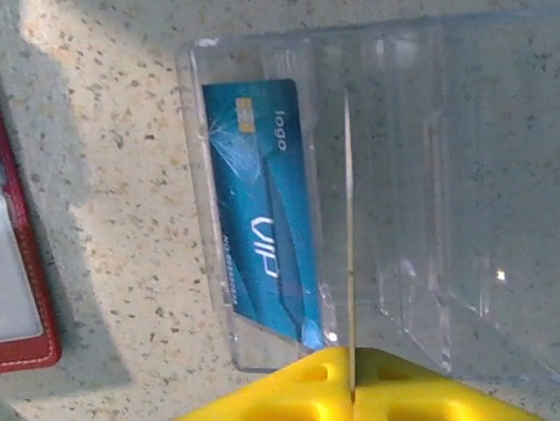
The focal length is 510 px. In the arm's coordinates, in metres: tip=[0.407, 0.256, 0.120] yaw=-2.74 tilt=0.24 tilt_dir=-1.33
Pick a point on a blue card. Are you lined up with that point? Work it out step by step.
Blue card: pixel (261, 194)
Going straight down, the gripper lands at: (341, 216)
Error right in the image ~ -0.027 m
Error up in the image ~ 0.017 m
Image right, in the arm's axes = (cos(yaw), sin(yaw)) = (cos(-2.74), sin(-2.74)) = (-0.920, -0.391)
Image up, in the arm's axes = (-sin(yaw), cos(yaw)) = (0.391, -0.920)
Move = error right * image right + error up * image up = -0.027 * (-0.920, -0.391) + 0.017 * (0.391, -0.920) = (0.031, -0.005) m
Goal = tip + move = (0.407, 0.256) + (0.031, -0.005) = (0.438, 0.251) m
Length of the move = sqrt(0.031**2 + (-0.005)**2) = 0.031 m
Lined up (within 0.02 m)? 0.031 >= 0.02, so no
